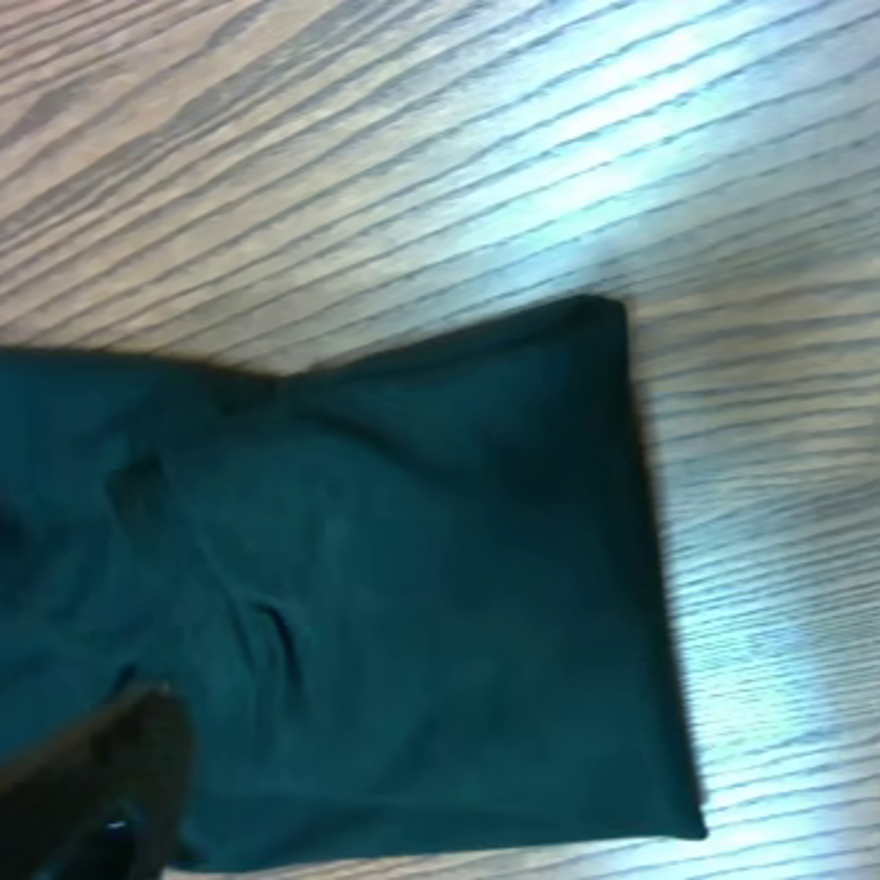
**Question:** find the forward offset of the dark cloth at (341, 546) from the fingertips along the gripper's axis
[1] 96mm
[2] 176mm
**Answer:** 2

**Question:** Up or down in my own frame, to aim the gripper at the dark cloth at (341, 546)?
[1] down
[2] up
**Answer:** 1

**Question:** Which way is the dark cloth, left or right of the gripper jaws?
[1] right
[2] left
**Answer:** 2

